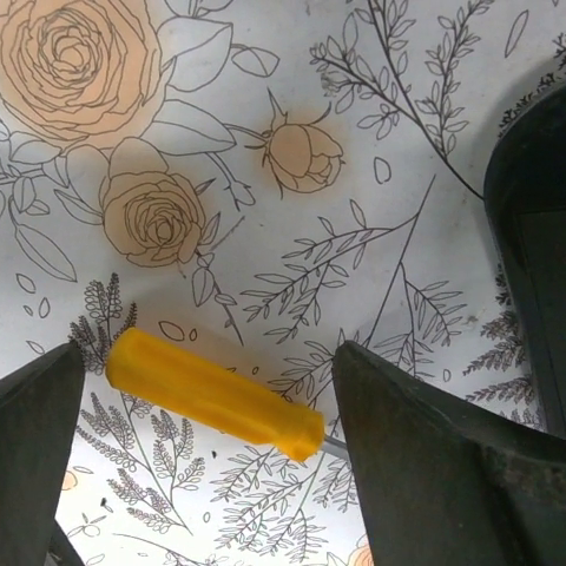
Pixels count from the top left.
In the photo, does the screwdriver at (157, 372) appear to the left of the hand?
yes
